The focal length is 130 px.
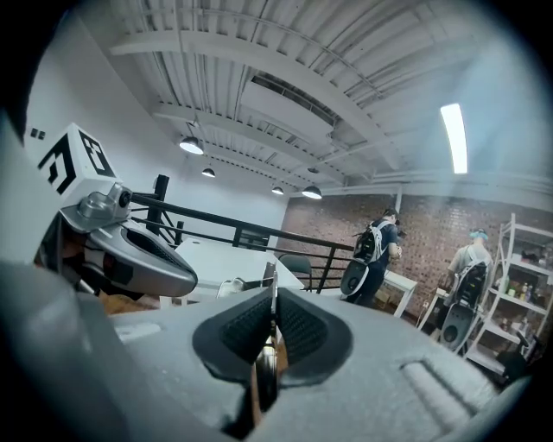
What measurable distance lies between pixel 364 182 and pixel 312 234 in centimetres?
256.4

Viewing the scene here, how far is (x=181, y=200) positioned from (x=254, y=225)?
571.6 centimetres

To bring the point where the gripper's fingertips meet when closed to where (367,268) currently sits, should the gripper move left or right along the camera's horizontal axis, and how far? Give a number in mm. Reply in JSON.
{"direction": "right", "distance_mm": 994}

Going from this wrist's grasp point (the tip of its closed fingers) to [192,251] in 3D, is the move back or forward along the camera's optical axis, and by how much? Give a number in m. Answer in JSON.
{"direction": "forward", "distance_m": 0.687}

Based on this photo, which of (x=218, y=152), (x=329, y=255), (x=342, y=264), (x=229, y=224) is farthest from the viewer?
(x=218, y=152)

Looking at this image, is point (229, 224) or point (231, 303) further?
point (229, 224)

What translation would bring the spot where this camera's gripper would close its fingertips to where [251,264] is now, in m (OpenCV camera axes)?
(-0.177, 0.241, 0.798)

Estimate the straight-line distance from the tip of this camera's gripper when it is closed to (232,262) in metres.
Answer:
0.831

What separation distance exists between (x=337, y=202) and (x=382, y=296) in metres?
3.047

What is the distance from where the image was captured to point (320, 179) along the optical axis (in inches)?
195.91

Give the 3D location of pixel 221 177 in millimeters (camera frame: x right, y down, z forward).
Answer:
(-2639, -2193, 5709)

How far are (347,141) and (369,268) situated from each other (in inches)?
95.13

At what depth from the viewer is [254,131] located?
265.0 cm

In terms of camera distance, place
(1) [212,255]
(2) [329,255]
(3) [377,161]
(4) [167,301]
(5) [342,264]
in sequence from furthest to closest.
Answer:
(5) [342,264] → (3) [377,161] → (2) [329,255] → (1) [212,255] → (4) [167,301]

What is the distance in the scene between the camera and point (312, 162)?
330.1 cm

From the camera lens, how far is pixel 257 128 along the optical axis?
2.643 m

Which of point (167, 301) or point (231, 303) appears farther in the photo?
point (167, 301)

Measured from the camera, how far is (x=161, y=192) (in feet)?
5.931

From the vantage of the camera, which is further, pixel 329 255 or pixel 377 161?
pixel 377 161

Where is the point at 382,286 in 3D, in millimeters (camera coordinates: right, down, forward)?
(2254, 1346, 2204)

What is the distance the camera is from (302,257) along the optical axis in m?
1.429

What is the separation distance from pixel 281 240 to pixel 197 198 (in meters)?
4.781

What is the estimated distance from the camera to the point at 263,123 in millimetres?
2455

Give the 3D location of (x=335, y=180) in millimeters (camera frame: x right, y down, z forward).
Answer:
(1810, -1336, 3762)

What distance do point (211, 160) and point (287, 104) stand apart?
207.79 inches

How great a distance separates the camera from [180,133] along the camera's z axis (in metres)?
3.360

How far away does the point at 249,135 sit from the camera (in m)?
2.626
